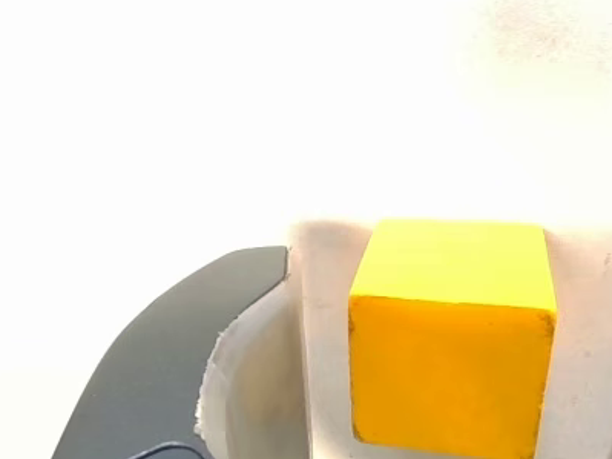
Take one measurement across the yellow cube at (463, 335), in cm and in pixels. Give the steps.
True size ≈ 3.6 cm
Edge pixels: (351, 320), (551, 348)
Size in pixels = sqrt((551 - 351)^2 + (348 - 320)^2) = 202 px
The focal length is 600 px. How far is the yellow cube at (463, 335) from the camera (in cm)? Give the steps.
Distance from the camera = focal length * true size / size in pixels = 600 * 3.6 / 202 = 10.7 cm
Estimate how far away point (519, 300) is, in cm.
10.6
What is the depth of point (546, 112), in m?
0.126
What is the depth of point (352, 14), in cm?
12.7
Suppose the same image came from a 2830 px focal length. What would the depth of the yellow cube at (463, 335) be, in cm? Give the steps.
Distance from the camera = focal length * true size / size in pixels = 2830 * 3.6 / 202 = 50.4 cm
